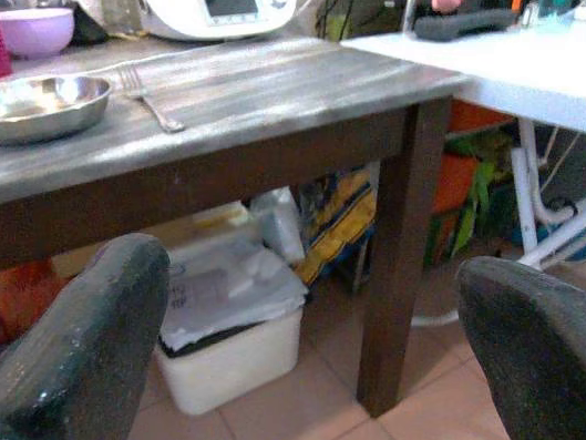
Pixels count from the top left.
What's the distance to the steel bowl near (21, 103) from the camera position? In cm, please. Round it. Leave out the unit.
47

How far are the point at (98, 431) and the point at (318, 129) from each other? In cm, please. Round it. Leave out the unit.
47

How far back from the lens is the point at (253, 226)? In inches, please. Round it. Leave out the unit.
43

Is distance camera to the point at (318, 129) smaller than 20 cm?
no

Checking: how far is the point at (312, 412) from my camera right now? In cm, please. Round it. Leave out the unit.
97

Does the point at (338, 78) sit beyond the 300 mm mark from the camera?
yes

